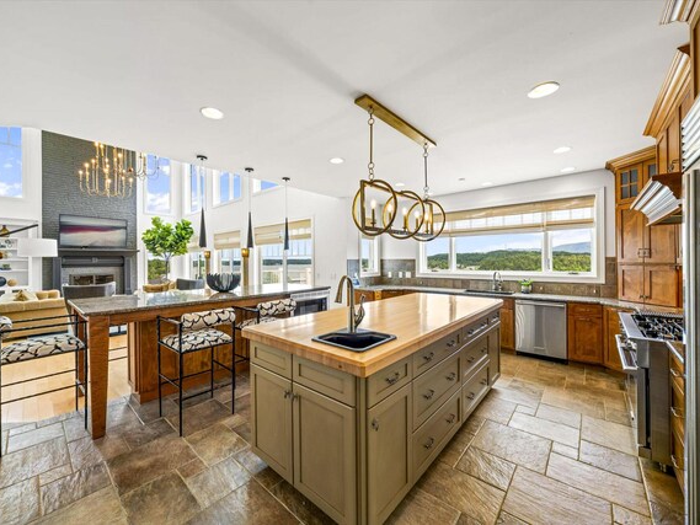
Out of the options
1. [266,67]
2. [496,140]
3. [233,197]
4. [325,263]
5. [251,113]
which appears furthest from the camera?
[233,197]

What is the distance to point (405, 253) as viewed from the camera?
6.17 meters

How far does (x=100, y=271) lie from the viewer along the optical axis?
859cm

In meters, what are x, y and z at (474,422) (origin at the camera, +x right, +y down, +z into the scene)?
(1.03, 1.34, 2.58)

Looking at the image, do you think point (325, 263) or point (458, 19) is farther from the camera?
point (325, 263)

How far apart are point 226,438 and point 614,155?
4887 mm

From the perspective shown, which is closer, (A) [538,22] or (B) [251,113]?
(A) [538,22]

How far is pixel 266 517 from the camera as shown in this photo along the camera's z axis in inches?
61.7

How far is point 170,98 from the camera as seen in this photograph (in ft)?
6.95

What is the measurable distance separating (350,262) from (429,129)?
10.7ft

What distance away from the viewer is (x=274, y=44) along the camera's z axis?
1.64 metres

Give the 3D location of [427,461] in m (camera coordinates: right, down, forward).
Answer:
(0.47, 1.22, 1.88)

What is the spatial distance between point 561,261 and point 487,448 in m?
3.44

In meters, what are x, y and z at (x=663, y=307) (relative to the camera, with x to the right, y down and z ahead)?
(3.21, 0.47, 3.27)

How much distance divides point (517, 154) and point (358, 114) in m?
2.07

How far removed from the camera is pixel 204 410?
2.65 meters

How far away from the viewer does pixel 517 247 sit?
195 inches

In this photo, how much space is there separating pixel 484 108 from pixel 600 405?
9.41ft

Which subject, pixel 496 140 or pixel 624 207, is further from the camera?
pixel 624 207

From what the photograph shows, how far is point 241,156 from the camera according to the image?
3373mm

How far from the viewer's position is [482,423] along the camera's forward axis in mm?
2562

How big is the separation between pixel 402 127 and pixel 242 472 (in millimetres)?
2823

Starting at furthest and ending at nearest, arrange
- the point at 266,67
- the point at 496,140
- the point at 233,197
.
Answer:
the point at 233,197 → the point at 496,140 → the point at 266,67
